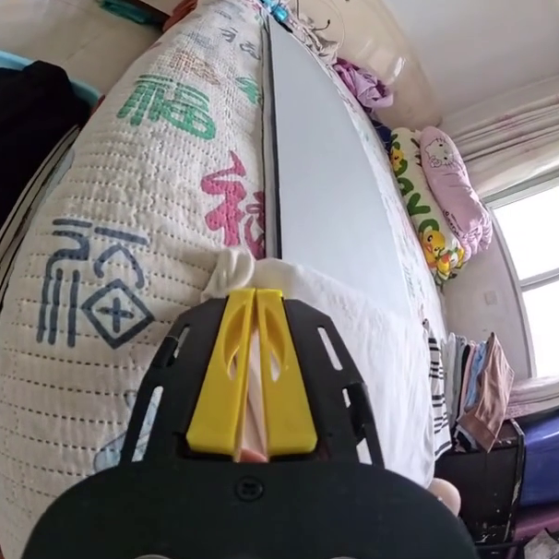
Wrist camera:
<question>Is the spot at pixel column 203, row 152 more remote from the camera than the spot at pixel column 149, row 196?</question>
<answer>Yes</answer>
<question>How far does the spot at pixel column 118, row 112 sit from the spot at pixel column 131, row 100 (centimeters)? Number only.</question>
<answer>3.5</answer>
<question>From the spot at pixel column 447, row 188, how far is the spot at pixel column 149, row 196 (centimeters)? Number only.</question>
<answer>224.3</answer>
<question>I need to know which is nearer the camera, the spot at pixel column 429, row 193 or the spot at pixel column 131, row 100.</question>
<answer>spot at pixel column 131, row 100</answer>
